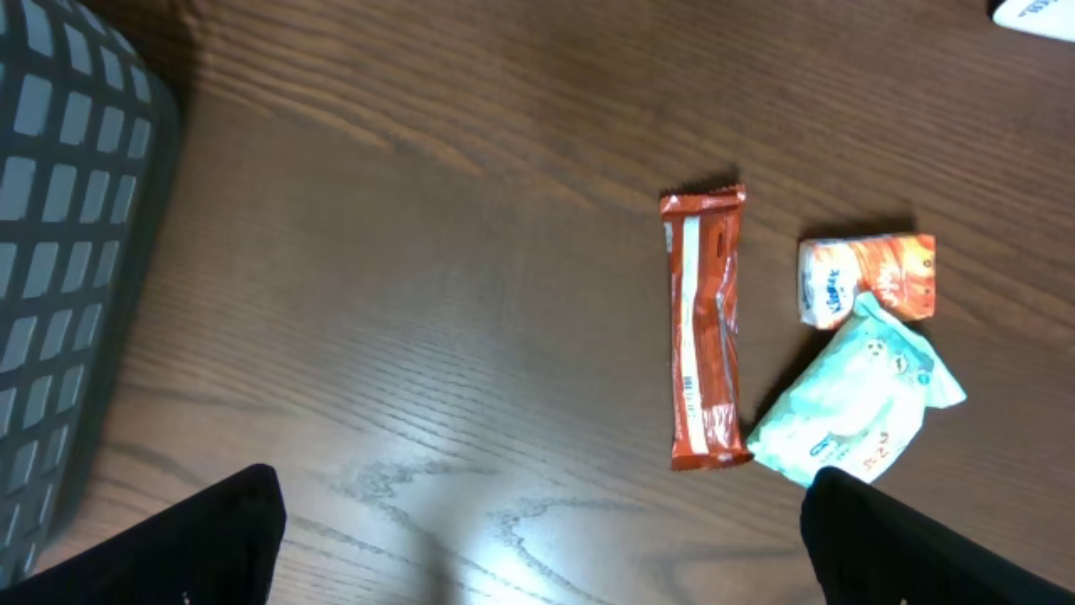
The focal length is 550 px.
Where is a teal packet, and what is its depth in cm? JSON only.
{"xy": [842, 422], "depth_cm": 32.7}
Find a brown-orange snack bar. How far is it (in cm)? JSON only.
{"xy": [702, 217], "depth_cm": 33.6}
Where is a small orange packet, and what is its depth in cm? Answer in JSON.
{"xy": [882, 266], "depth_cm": 32.6}
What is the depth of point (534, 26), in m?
0.340
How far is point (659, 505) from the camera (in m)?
0.368
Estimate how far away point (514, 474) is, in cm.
36.4
